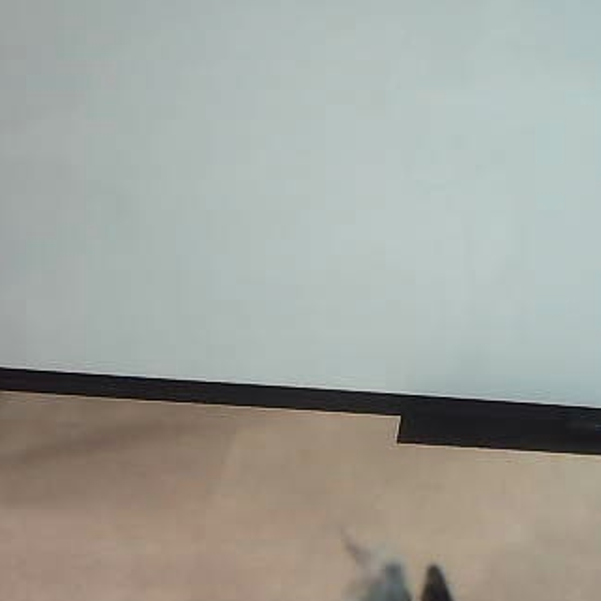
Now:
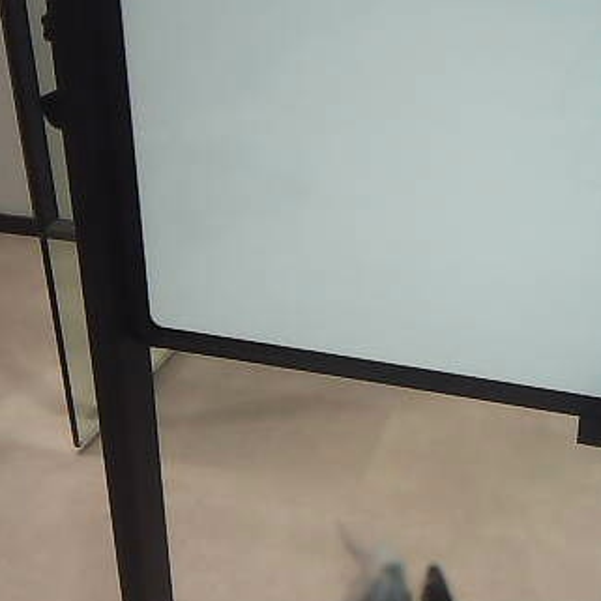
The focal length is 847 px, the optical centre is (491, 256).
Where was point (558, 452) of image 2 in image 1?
[410, 455]
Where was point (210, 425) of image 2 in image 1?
[35, 465]
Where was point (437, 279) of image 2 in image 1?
[243, 290]
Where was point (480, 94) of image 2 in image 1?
[271, 99]
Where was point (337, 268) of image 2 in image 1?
[135, 286]
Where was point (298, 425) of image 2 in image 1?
[135, 455]
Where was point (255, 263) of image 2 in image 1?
[42, 287]
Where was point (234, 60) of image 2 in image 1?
out of view
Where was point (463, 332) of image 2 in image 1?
[276, 342]
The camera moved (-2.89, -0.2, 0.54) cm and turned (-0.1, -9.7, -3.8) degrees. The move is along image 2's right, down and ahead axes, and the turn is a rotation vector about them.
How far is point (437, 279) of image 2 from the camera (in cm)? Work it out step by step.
Same point in image 1: (243, 290)
Lens distortion: small
Corrected for the turn = (243, 290) rotated by (0.1, 9.7, 3.8) degrees = (391, 276)
Parallax in x = 391 - 437 = -46 px
Pixels from centre = 391 - 491 = -100 px
Depth = (focal length * move right - pixels from centre * move ahead) / parallax = (847 * (-2.89) - (-100) * 0.54) / (-46) = (-2447.83 - (-54)) / (-46) = -2393.83 / (-46) = 52.0 cm
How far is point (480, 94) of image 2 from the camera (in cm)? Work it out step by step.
Same point in image 1: (271, 99)
Lens distortion: small
Corrected for the turn = (271, 99) rotated by (0.1, 9.7, 3.8) degrees = (429, 93)
Parallax in x = 429 - 480 = -51 px
Pixels from centre = 429 - 491 = -62 px
Depth = (focal length * move right - pixels from centre * move ahead) / parallax = (847 * (-2.89) - (-62) * 0.54) / (-51) = (-2447.83 - (-33.48)) / (-51) = -2414.35 / (-51) = 47.3 cm
